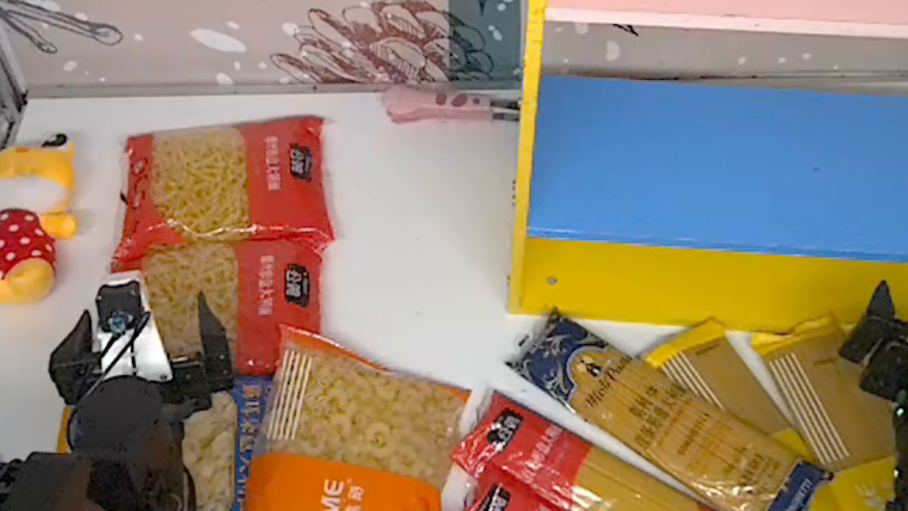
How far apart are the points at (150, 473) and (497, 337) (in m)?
0.391
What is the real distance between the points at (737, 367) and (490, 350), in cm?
23.7
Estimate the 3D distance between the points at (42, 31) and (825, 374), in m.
0.945
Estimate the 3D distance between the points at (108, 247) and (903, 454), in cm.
77.2
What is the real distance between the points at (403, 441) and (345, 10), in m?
0.532
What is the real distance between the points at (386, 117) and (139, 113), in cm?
30.0
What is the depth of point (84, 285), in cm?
105.4
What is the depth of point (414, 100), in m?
1.194
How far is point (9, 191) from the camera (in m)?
1.053
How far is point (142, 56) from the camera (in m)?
1.239
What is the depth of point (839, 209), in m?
0.925
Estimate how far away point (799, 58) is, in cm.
126.4
